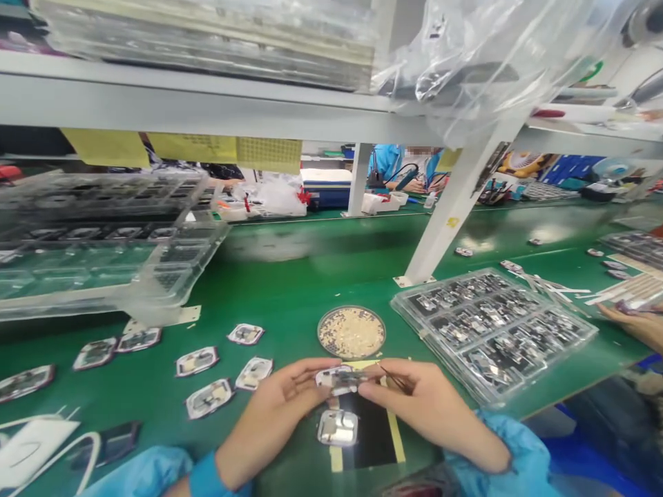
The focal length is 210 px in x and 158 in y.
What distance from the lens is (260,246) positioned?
664mm

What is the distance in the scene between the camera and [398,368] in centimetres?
24.3

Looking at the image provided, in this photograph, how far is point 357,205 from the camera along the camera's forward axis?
0.77m

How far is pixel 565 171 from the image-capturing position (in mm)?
3799

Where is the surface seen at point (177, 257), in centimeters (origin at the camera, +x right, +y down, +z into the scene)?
(-23.0, 1.7, 35.1)

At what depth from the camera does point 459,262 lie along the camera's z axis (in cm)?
59.4

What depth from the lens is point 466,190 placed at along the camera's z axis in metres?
0.30

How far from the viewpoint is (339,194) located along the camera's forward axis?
0.83 meters

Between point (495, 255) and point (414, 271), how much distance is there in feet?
1.23

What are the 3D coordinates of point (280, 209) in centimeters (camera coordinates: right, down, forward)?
(-16.9, -17.6, 74.8)

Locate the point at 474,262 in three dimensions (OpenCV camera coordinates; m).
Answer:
(0.426, 0.054, 0.599)

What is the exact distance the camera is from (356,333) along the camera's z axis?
36.7 cm

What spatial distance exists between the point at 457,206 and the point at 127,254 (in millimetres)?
512

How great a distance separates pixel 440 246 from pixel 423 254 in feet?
0.12

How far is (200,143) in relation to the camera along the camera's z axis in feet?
1.77

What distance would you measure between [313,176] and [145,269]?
685 millimetres
